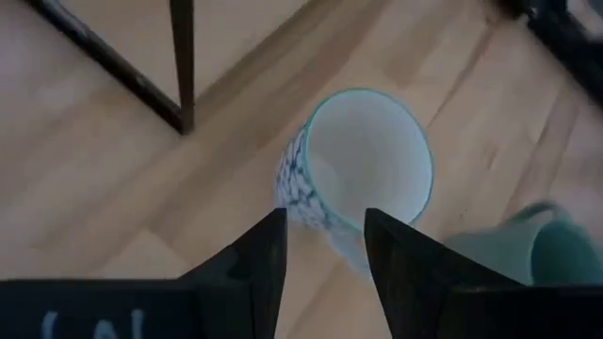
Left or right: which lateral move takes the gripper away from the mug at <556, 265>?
Left
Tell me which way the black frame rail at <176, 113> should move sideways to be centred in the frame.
Right
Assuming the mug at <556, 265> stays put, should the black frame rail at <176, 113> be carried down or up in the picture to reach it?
Down
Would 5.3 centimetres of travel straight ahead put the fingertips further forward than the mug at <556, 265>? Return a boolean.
False
